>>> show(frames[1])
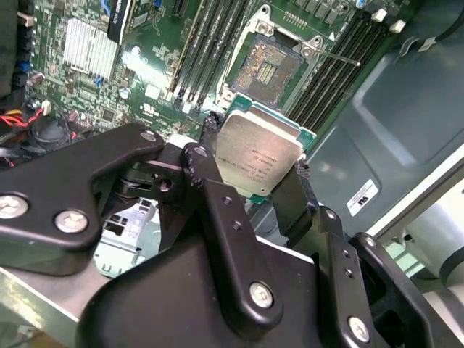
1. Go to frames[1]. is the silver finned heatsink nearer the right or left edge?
Left
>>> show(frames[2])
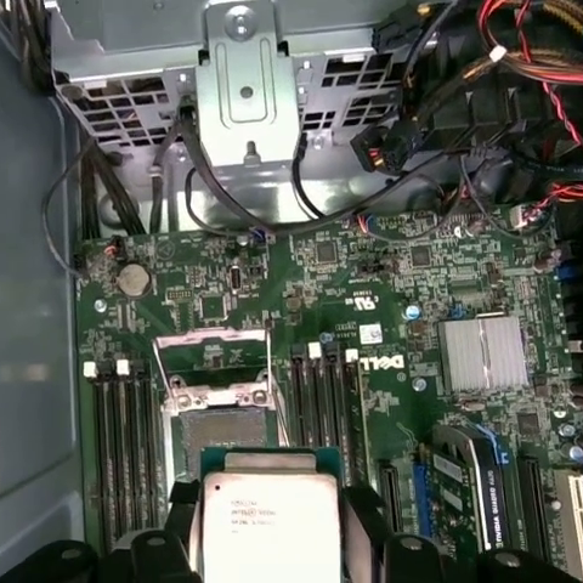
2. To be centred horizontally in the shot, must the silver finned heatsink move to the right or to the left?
Left
